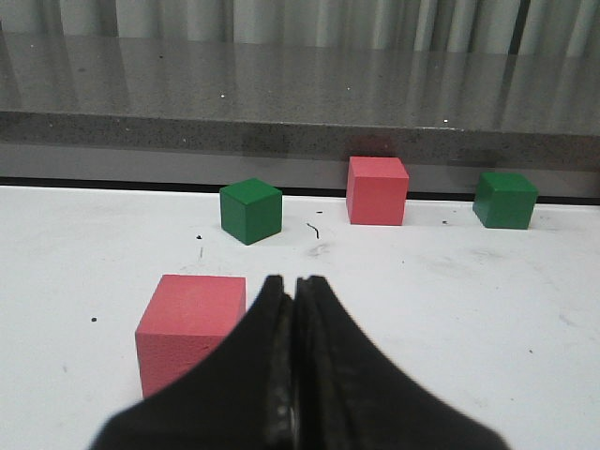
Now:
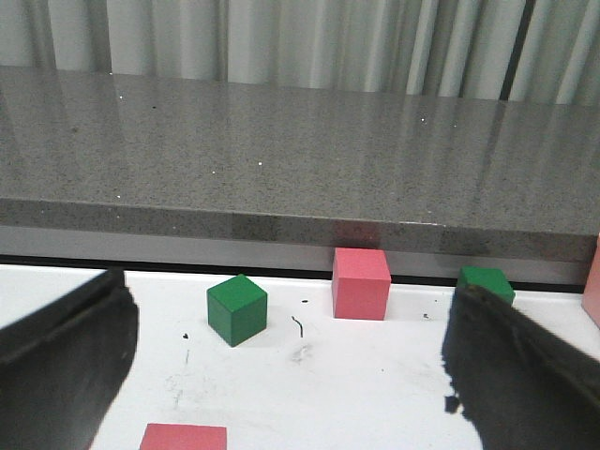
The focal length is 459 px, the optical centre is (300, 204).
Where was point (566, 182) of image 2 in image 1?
[584, 103]
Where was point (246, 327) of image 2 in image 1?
[260, 226]
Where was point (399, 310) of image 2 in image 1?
[417, 218]
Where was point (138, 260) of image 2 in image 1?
[149, 180]
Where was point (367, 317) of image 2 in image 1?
[385, 222]
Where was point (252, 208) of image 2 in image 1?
[263, 118]
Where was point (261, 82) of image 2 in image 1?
[267, 42]
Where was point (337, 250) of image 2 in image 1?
[351, 159]
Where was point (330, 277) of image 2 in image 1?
[344, 193]
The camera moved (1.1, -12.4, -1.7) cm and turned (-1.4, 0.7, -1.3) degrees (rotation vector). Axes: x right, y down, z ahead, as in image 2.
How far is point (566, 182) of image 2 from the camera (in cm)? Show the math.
Same point in image 1: (584, 103)
Lens distortion: small
Without the rotation = (584, 103) rotated by (1.4, -0.7, 1.3) degrees = (580, 98)
Shift in y = 98 - 182 = -84 px
Pixels from centre = 98 - 204 = -106 px
Depth = (focal length * move down - pixels from centre * move ahead) / shift = (459 * (-12.4) - (-106) * (-1.7)) / (-84) = (-5691.6 - 180.2) / (-84) = -5871.8 / (-84) = 69.9 cm
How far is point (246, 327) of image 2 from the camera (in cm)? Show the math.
Same point in image 1: (260, 226)
Lens distortion: small
Without the rotation = (260, 226) rotated by (1.4, -0.7, 1.3) degrees = (254, 214)
Shift in y = 214 - 327 = -113 px
Pixels from centre = 214 - 204 = 10 px
Depth = (focal length * move down - pixels from centre * move ahead) / shift = (459 * (-12.4) - 10 * (-1.7)) / (-113) = (-5691.6 - (-17)) / (-113) = -5674.6 / (-113) = 50.2 cm
